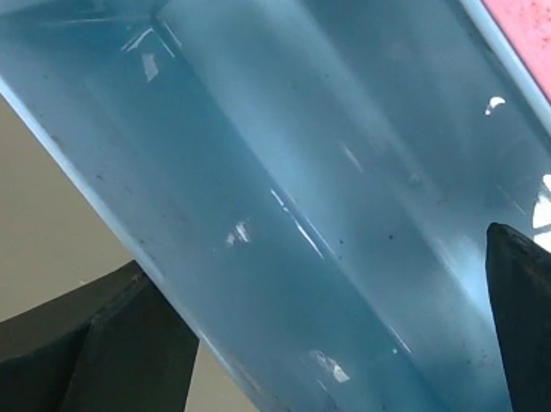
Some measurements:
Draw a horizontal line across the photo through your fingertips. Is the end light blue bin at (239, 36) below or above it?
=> Above
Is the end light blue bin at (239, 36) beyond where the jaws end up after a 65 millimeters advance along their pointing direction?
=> No
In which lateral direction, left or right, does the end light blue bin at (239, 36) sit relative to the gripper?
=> Left
